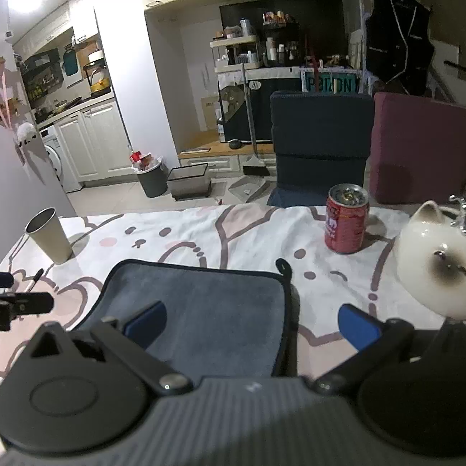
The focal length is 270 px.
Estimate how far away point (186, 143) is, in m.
2.149
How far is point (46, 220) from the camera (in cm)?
44.2
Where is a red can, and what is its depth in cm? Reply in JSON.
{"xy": [347, 224], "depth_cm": 35.6}
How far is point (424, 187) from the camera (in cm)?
154.3
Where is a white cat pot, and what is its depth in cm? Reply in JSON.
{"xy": [448, 269], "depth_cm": 25.4}
